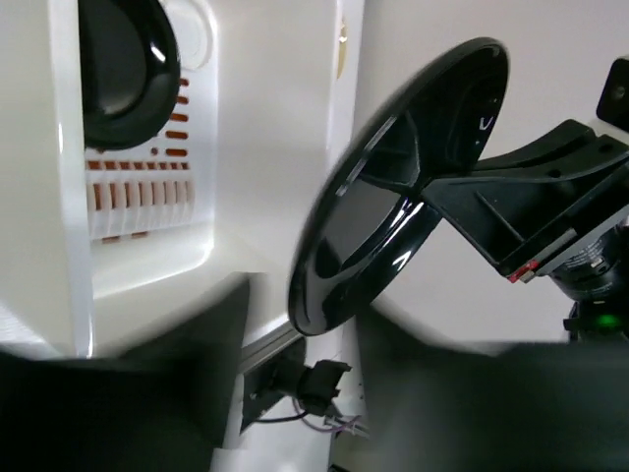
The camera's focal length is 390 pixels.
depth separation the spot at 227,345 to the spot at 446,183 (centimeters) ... 13.6
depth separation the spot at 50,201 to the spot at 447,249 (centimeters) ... 63.6
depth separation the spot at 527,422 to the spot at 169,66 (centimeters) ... 31.9
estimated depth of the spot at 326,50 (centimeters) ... 38.9
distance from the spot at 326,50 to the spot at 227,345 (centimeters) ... 36.8
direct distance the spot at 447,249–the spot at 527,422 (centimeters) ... 84.5
